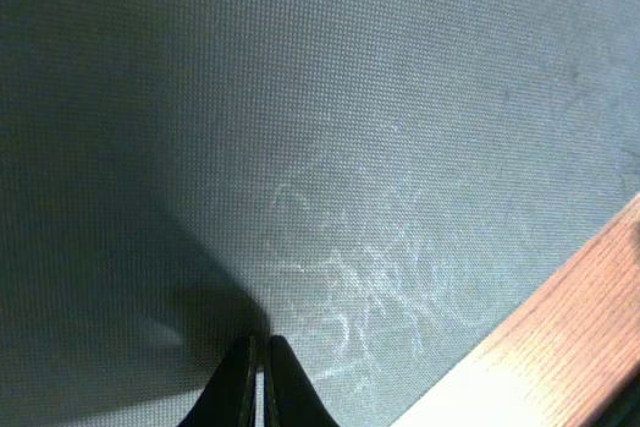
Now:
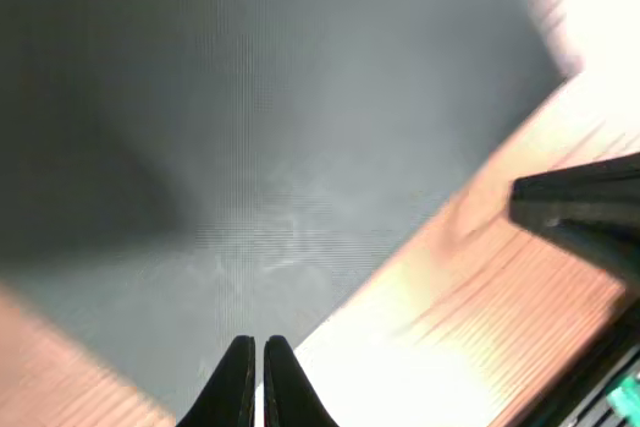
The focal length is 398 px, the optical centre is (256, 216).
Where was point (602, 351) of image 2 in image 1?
out of view
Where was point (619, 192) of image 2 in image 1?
out of view
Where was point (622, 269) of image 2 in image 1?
out of view
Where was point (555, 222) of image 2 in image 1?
moved
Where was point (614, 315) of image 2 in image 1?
out of view
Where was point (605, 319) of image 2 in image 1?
out of view
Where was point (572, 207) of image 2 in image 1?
out of view
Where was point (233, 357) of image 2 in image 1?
on the gripper
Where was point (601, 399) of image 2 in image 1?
out of view
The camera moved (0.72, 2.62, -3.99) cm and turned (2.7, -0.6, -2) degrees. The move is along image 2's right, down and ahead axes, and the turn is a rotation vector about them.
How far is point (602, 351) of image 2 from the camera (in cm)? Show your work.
Match in image 1: out of view, so can't triangulate
Depth by eye ≈ 30.4 cm
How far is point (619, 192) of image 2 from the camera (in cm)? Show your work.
Match in image 1: out of view, so can't triangulate
Depth by eye ≈ 11.8 cm
